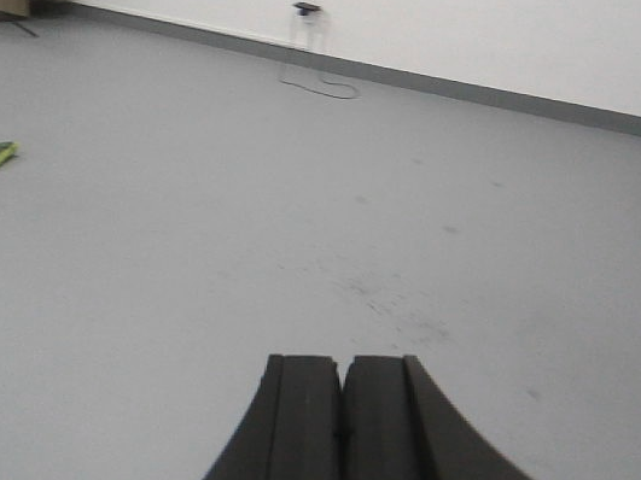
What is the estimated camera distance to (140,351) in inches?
56.34

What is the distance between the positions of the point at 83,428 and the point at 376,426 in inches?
49.49

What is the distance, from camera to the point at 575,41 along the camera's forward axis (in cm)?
283.1

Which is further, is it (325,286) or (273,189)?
(273,189)

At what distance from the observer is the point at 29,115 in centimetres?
280.8

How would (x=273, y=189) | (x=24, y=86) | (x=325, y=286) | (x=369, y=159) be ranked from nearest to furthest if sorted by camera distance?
(x=325, y=286) → (x=273, y=189) → (x=369, y=159) → (x=24, y=86)

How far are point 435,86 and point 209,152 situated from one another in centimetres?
143.2

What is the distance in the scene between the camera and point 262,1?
12.165 ft

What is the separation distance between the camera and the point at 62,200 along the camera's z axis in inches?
82.07

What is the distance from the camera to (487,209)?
2117 millimetres

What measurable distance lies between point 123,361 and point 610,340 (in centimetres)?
119.2

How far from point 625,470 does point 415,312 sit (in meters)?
0.605

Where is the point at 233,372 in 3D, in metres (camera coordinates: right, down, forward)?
(-0.199, 0.303, 1.377)

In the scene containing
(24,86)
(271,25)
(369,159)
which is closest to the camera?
(369,159)

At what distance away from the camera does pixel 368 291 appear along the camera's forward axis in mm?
1664

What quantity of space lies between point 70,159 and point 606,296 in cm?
198.1

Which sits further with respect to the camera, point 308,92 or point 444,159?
point 308,92

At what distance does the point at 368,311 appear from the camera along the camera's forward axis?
62.33 inches

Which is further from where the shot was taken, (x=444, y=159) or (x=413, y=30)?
(x=413, y=30)

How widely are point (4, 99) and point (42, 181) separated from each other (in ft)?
3.518

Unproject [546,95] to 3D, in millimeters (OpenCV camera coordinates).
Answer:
(1141, -731, 2998)

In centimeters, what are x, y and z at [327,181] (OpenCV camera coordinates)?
(2.7, -22.5, 228.8)

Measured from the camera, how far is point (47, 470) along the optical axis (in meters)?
1.144
